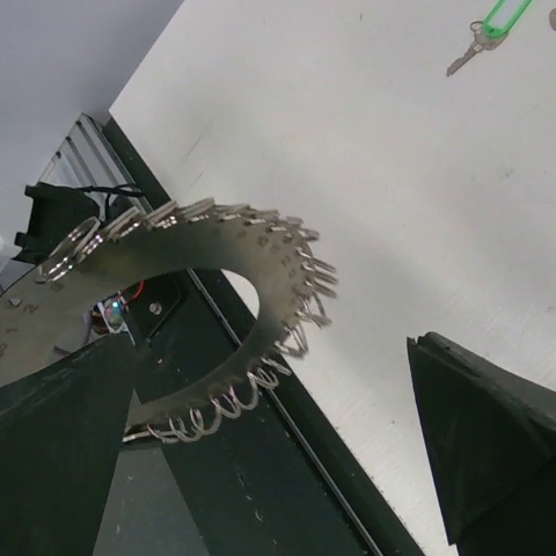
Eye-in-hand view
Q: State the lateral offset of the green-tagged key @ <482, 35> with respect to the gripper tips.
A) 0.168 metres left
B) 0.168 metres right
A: B
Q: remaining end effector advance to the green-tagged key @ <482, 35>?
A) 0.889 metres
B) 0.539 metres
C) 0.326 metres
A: C
